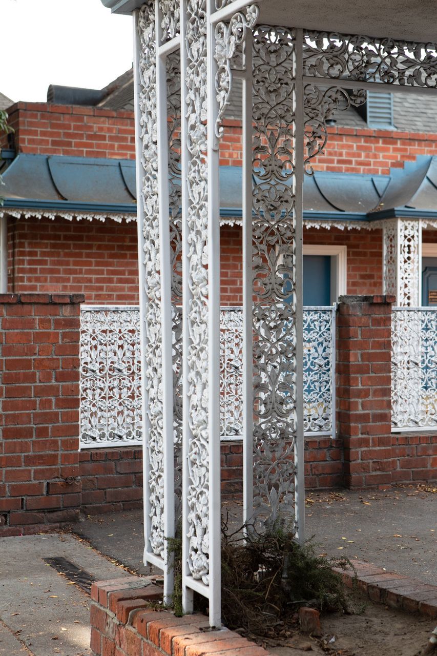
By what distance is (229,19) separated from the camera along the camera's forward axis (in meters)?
3.62

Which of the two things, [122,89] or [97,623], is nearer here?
[97,623]

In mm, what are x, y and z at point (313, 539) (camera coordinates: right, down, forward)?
(702, 1561, 6453)

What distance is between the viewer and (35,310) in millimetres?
6988

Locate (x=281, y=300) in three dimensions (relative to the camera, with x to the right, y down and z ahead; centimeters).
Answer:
(35, -16, 496)

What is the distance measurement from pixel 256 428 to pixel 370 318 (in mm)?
3624

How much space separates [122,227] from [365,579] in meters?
7.40

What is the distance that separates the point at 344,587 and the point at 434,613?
552mm

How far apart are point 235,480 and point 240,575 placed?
12.3 feet

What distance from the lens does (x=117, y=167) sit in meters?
11.3

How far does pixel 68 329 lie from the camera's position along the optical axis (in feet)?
23.3

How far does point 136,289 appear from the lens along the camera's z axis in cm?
1149

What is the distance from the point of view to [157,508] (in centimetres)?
430

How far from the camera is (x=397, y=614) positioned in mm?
4457

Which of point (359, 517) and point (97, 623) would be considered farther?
point (359, 517)

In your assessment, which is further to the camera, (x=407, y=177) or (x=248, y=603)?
(x=407, y=177)

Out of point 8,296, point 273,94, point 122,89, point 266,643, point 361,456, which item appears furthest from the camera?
point 122,89

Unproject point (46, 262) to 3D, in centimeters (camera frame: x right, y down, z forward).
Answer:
(-217, -83, 1106)

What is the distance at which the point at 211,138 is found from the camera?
145 inches

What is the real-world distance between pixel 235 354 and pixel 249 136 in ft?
11.7

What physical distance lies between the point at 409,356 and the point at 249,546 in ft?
14.7

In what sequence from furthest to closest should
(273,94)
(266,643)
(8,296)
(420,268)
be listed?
(420,268)
(8,296)
(273,94)
(266,643)

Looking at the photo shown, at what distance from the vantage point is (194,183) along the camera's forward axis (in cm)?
385
